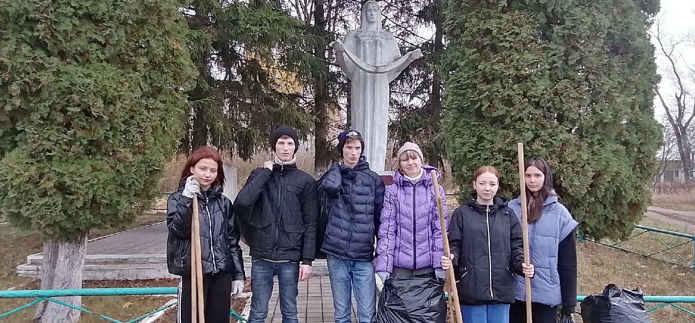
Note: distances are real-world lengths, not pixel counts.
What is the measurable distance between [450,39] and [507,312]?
2997mm

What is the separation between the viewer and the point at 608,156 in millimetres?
4142

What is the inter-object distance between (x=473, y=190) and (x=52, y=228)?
12.3 ft

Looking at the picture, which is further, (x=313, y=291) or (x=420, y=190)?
(x=313, y=291)

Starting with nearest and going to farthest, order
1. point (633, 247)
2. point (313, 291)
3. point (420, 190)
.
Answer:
1. point (420, 190)
2. point (313, 291)
3. point (633, 247)

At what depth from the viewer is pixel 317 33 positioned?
11.1m

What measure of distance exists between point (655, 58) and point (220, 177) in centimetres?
415

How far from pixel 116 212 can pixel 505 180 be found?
11.9 ft

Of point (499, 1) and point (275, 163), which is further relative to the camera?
point (499, 1)

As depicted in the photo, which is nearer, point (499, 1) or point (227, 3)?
point (499, 1)

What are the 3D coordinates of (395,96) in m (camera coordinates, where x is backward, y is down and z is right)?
(-11.75, -1.56, 1.21)

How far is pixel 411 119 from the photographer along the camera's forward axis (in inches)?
432

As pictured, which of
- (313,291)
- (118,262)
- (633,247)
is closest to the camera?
(313,291)

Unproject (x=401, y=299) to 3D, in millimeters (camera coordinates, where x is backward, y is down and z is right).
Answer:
(-2784, 822, 326)

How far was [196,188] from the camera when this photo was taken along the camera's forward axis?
9.17ft

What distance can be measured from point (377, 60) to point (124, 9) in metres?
3.16

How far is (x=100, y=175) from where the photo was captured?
4455 millimetres

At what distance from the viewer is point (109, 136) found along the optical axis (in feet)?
14.8

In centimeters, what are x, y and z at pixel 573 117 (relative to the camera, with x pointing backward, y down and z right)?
(-416, -39, 202)

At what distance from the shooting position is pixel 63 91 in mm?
4361

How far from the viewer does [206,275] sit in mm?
2874

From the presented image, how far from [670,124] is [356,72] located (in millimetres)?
30751

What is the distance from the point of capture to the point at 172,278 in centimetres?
677
